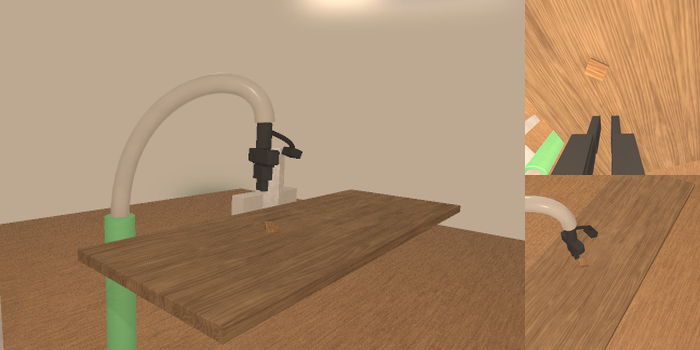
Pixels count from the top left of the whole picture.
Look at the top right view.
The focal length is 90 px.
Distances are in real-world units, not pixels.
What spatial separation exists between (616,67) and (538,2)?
0.660 ft

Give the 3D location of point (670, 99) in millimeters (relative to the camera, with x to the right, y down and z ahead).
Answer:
(165, 34, 251)

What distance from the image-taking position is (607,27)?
7.47 inches

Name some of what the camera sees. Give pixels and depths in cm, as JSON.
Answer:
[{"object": "block", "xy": [596, 69], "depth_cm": 19.8}]

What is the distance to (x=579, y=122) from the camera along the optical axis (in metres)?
0.279

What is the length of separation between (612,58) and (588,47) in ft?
0.195

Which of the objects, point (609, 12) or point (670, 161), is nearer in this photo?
point (609, 12)

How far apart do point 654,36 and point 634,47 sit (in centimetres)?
4.8

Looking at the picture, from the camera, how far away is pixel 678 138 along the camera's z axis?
0.304 m

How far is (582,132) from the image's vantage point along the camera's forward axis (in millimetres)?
292

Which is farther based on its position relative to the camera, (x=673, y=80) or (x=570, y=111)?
(x=570, y=111)

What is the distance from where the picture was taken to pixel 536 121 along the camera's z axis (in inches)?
54.42

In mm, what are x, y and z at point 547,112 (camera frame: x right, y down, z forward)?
(-193, 73, 264)

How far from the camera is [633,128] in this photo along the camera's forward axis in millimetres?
288

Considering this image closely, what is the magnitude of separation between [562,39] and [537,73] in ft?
0.359

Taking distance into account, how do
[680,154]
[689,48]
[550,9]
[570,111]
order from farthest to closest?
[680,154]
[570,111]
[689,48]
[550,9]

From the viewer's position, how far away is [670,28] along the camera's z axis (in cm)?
19.1

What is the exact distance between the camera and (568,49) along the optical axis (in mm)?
204
